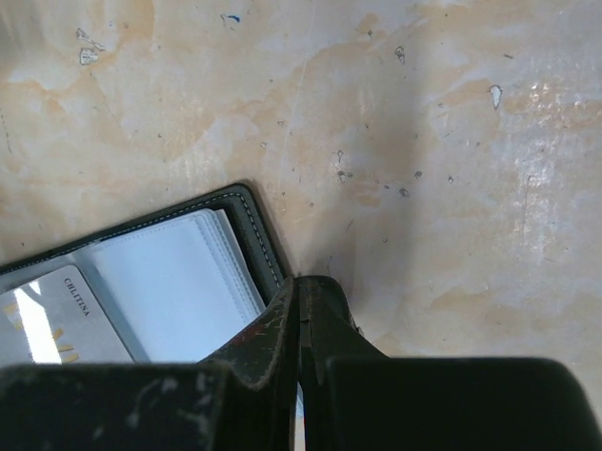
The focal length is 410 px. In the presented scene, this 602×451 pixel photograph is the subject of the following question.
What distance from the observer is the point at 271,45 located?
0.428ft

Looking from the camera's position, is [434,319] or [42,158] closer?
[434,319]

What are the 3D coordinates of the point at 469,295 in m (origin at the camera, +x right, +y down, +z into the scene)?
(0.059, 0.025, 0.142)

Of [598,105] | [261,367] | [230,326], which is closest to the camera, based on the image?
[261,367]

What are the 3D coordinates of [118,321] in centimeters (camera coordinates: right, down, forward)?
(-7.9, 4.1, 17.9)

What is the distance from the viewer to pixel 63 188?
0.176 metres

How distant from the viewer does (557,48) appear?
0.109 metres

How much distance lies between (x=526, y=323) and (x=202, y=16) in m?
0.150

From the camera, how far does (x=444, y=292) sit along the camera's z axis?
0.144 metres

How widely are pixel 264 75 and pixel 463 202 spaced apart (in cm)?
7.7

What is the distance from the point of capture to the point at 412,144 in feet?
0.424

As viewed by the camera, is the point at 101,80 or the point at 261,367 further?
the point at 101,80

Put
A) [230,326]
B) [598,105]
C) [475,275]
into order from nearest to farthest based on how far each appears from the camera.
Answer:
[598,105] → [475,275] → [230,326]

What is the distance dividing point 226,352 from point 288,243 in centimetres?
7.5

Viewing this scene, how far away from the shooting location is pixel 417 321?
0.151 meters

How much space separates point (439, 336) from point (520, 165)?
68 millimetres

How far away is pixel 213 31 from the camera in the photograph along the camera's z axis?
134 millimetres

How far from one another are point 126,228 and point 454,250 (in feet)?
0.416

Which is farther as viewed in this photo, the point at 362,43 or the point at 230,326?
the point at 230,326

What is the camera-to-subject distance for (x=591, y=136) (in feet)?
0.375

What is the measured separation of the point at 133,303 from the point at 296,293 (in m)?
0.084

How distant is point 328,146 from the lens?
0.137 metres

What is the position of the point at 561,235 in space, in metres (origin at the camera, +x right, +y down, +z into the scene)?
(0.082, 0.003, 0.126)
